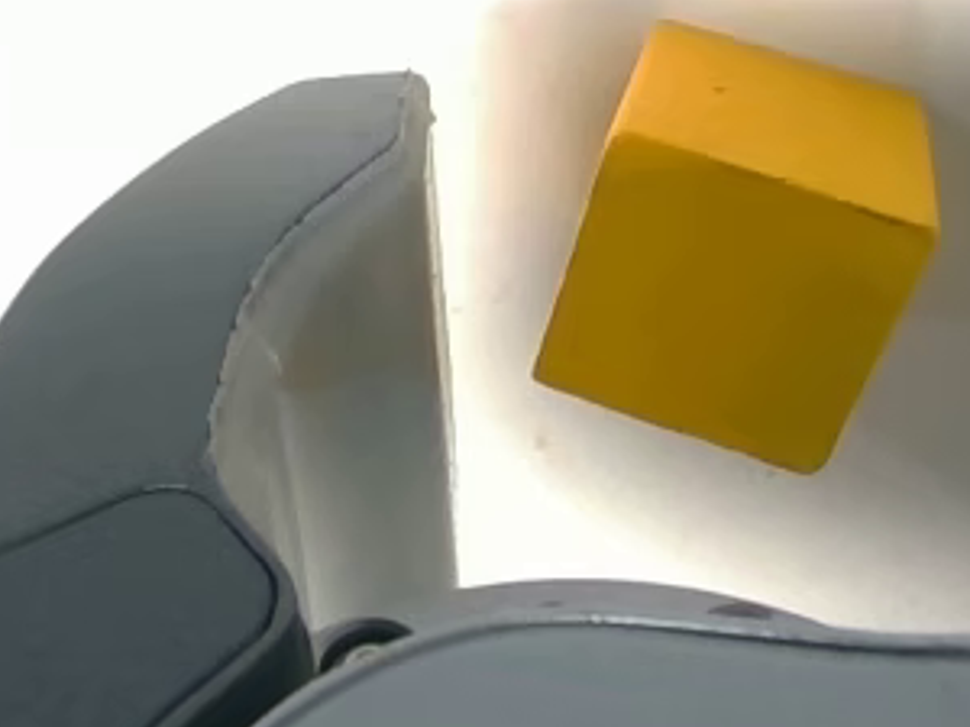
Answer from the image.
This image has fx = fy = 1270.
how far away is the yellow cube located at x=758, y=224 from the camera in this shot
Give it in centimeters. 15.2 centimeters
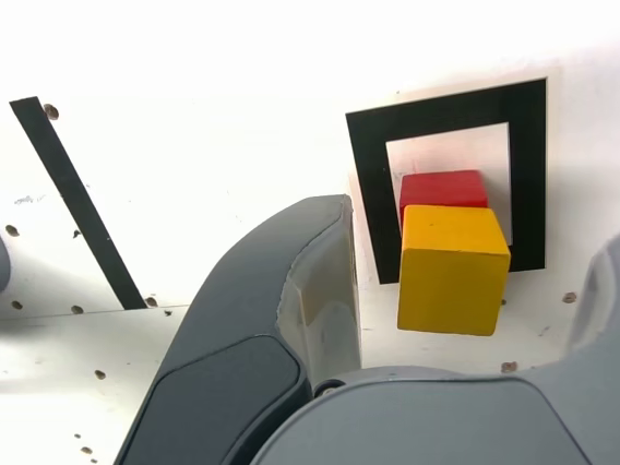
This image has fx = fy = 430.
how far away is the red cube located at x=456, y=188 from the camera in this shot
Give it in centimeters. 20.5 centimeters
